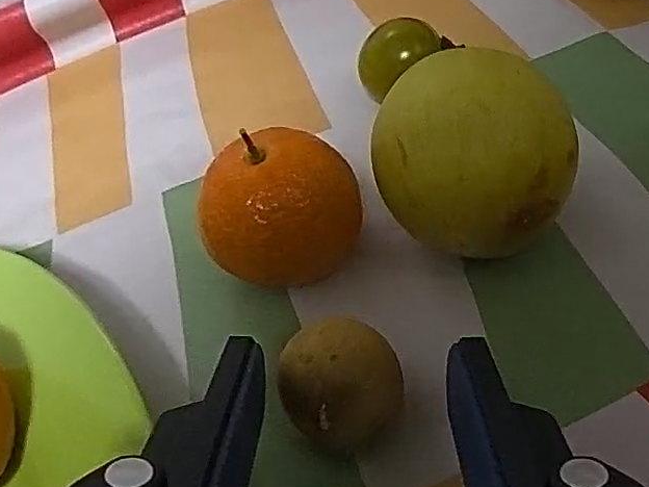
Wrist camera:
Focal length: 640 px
In comparison with the large yellow-green fruit at (474, 135), is the green plate at (47, 341) positioned left or right in the photo?
Answer: left
Does the large yellow-green fruit at (474, 135) have a width above 1.9 centimetres? Reply YES or NO.
Answer: YES
which way does the large yellow-green fruit at (474, 135) move in the image to get to the green plate at (47, 341), up or down?
Answer: down
